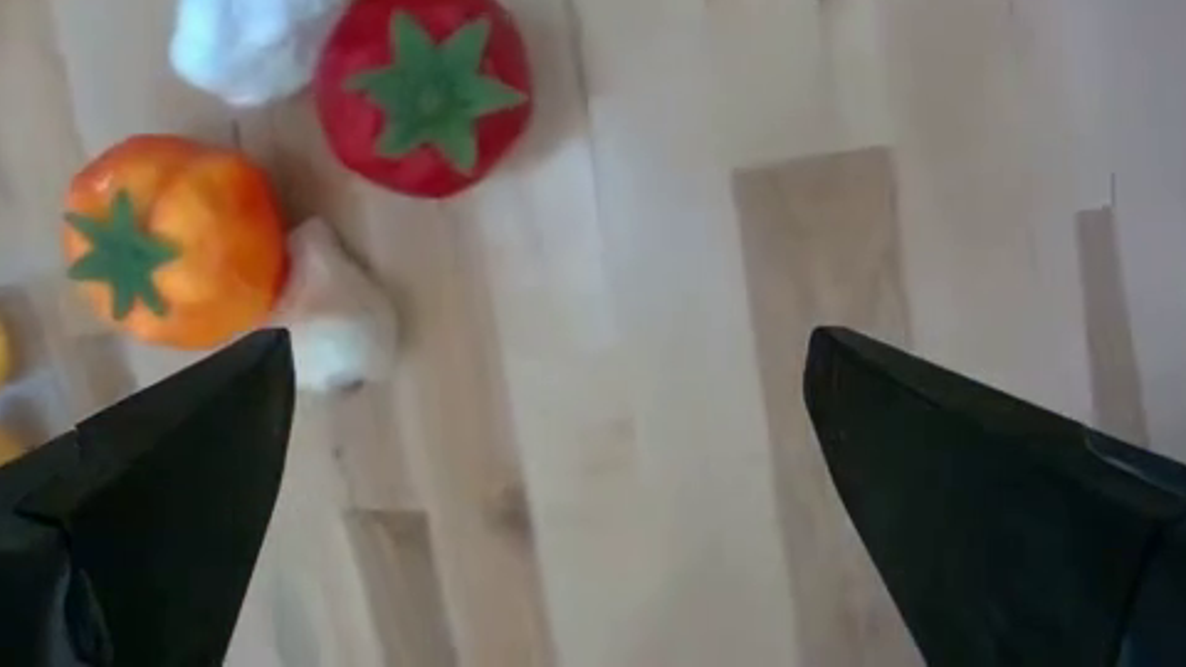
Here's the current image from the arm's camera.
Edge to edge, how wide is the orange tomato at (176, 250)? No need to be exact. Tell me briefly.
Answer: A gripper closing on the orange tomato at (176, 250) needs an opening of about 7 cm.
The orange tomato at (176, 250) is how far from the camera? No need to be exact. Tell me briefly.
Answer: The orange tomato at (176, 250) appears at a camera distance of 26 cm.
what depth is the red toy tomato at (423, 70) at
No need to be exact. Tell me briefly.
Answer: The red toy tomato at (423, 70) appears at a camera distance of 22 cm.
